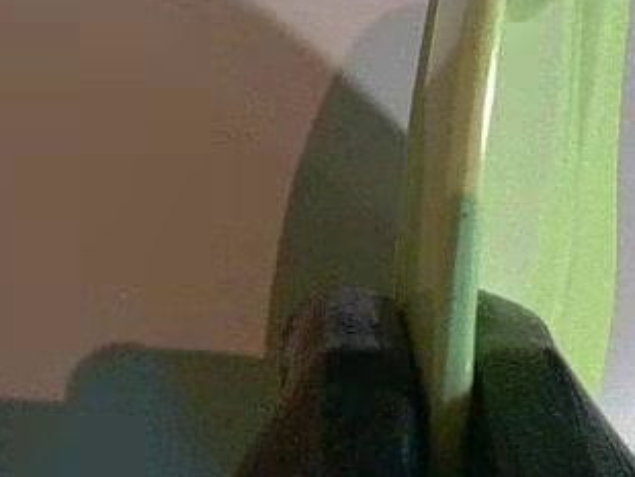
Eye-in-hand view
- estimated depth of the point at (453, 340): 0.071m.
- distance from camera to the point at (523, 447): 0.065m.
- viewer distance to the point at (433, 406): 0.071m.
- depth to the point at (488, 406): 0.069m.
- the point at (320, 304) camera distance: 0.083m.
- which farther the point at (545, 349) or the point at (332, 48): The point at (332, 48).
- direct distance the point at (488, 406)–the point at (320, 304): 0.021m.
